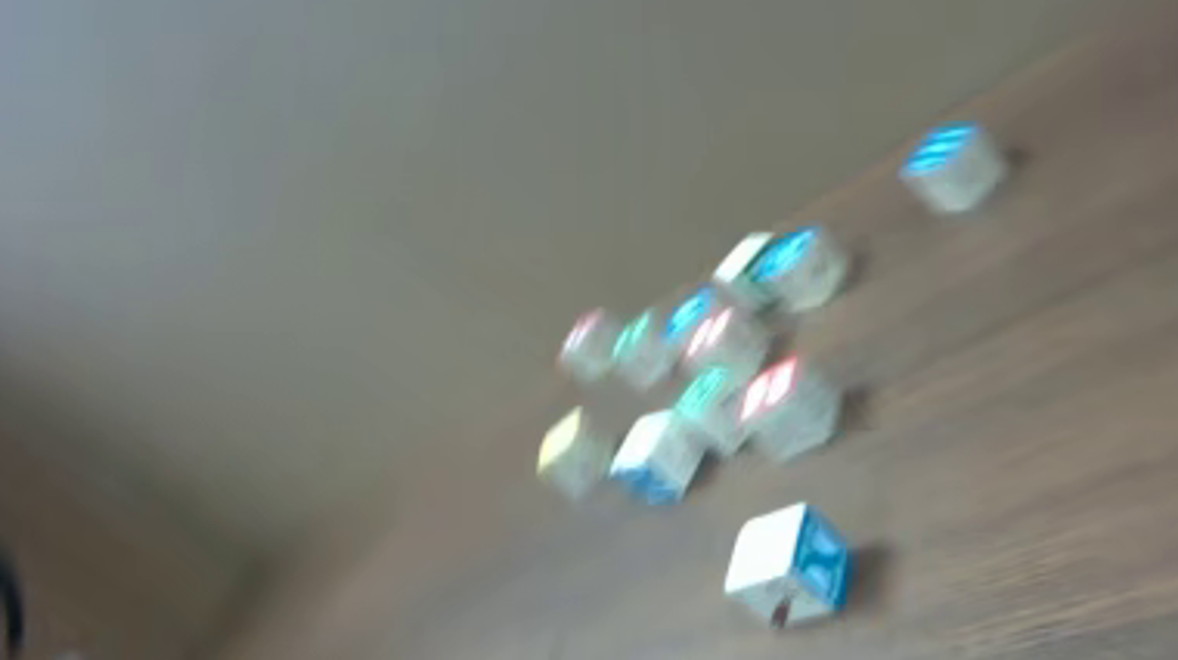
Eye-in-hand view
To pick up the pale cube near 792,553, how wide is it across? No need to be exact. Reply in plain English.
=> Just about 45 mm.
